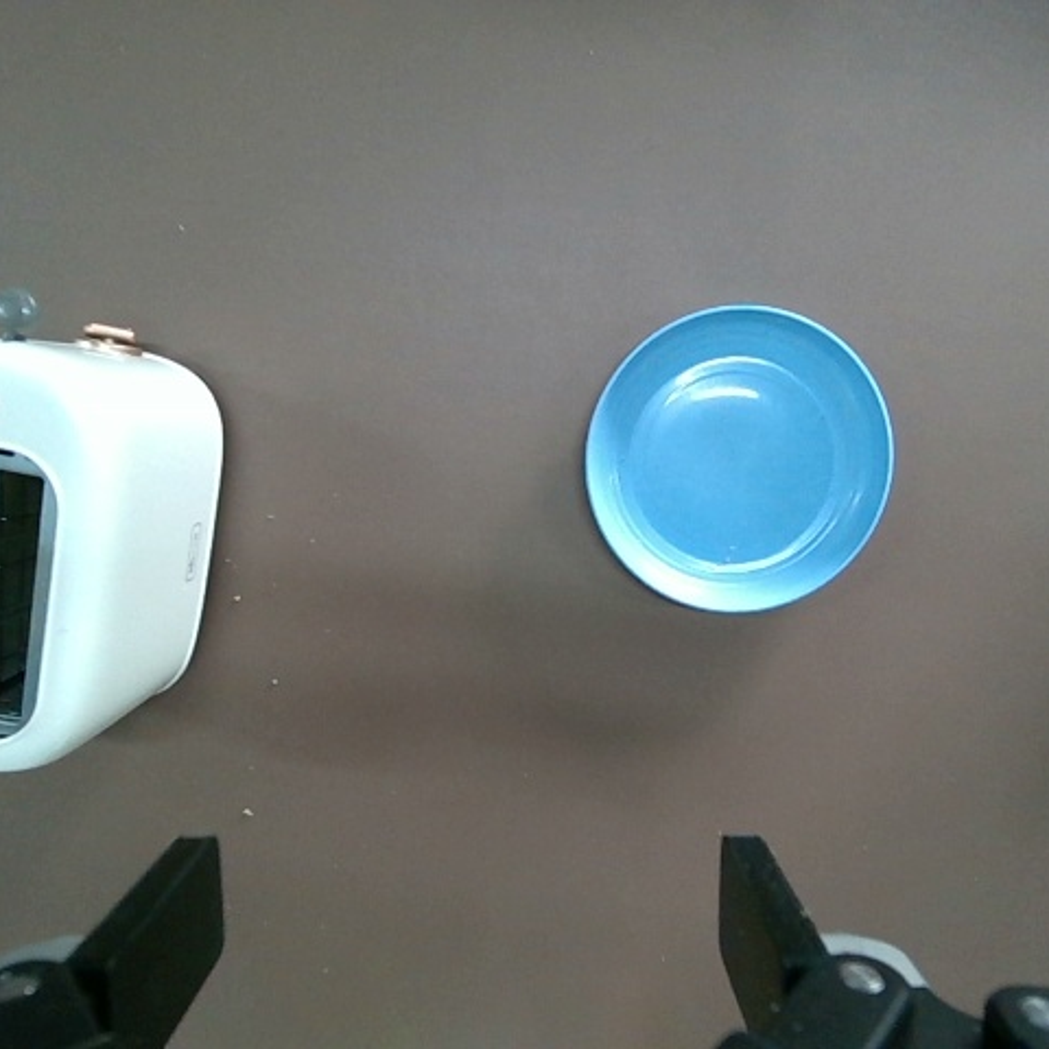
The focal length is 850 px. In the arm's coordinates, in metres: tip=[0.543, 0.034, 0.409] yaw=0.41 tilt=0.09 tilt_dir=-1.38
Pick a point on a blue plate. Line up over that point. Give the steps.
Blue plate: pixel (739, 457)
Where the gripper would land: (523, 519)
Gap right in the picture ~ 0.145 m
Gap up in the picture ~ 0.040 m
Picture right, in the arm's axes = (cos(yaw), sin(yaw)) = (cos(0.41), sin(0.41)) = (0.917, 0.399)
Picture up, in the arm's axes = (-sin(yaw), cos(yaw)) = (-0.399, 0.917)
Move = gap right * picture right + gap up * picture up = 0.145 * (0.917, 0.399) + 0.040 * (-0.399, 0.917) = (0.117, 0.095) m
New position = tip + move = (0.543, 0.034) + (0.117, 0.095) = (0.660, 0.129) m
Distance to move = sqrt(0.117**2 + 0.095**2) = 0.151 m
Lined up to begin with (within 0.02 m)? 0.151 >= 0.02, so no
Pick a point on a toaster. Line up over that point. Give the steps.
Toaster: pixel (86, 549)
Where the gripper would land: (523, 519)
Gap right in the picture ~ -0.214 m
Gap up in the picture ~ 0.014 m, ignoring height (the point only appears below the landing spot because of the viewpoint)
Picture right, in the arm's axes = (cos(yaw), sin(yaw)) = (cos(0.41), sin(0.41)) = (0.917, 0.399)
Picture up, in the arm's axes = (-sin(yaw), cos(yaw)) = (-0.399, 0.917)
Move = gap right * picture right + gap up * picture up = -0.214 * (0.917, 0.399) + 0.014 * (-0.399, 0.917) = (-0.202, -0.073) m
New position = tip + move = (0.543, 0.034) + (-0.202, -0.073) = (0.341, -0.039) m
Distance to move = sqrt((-0.202)**2 + (-0.073)**2) = 0.215 m
Lined up to begin with (within 0.02 m)? 0.215 >= 0.02, so no
